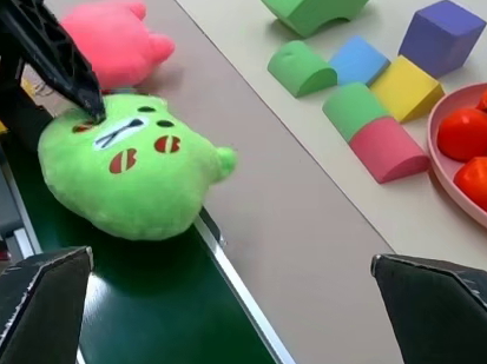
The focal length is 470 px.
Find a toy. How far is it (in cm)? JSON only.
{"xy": [140, 170], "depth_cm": 23.4}
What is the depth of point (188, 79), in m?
0.459
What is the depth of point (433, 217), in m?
0.364
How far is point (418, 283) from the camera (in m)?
0.085
